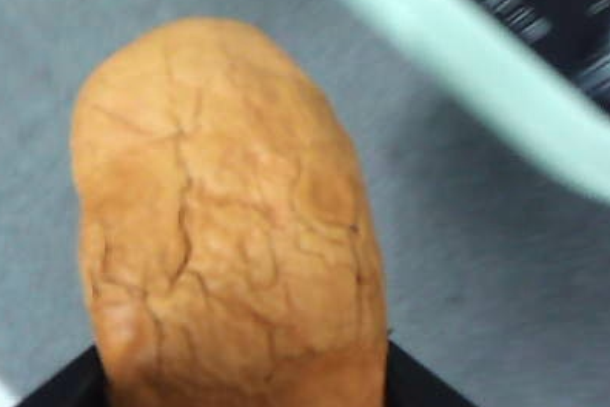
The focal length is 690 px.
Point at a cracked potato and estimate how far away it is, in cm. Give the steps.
Position in the image: (227, 276)
Edge pixels: (89, 314), (378, 248)
Size in pixels = √((378 − 89)² + (314 − 248)²) = 296 px
Actual size ≈ 4.8 cm
Distance = focal length × actual size ÷ size in pixels = 690 × 4.8 ÷ 296 = 11.2 cm
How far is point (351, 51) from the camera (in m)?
0.28
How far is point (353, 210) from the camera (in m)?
0.11
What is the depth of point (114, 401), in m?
0.11
